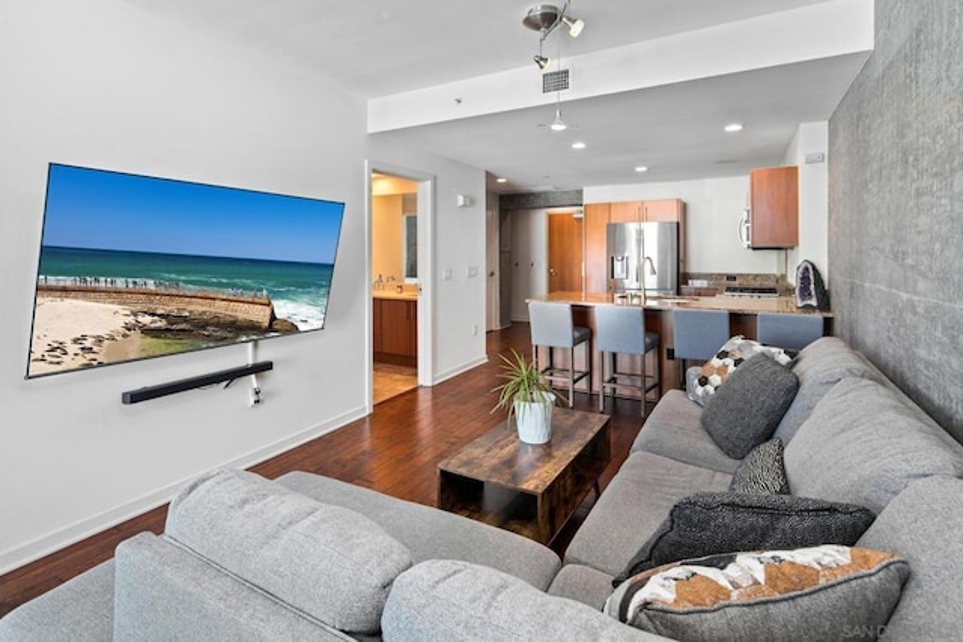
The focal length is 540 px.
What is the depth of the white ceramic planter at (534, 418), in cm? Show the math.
Edge pixels: (540, 392), (540, 445)
Real size: about 25.1 cm
Apparent size = 445 - 392 = 53 px
Depth = focal length * real size / apparent size = 540 * 25.1 / 53 = 255.7 cm
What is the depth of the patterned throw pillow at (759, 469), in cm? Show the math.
Edge pixels: (728, 487), (789, 487)
Real size: about 20.1 cm
Apparent size = 789 - 728 = 61 px
Depth = focal length * real size / apparent size = 540 * 20.1 / 61 = 177.9 cm
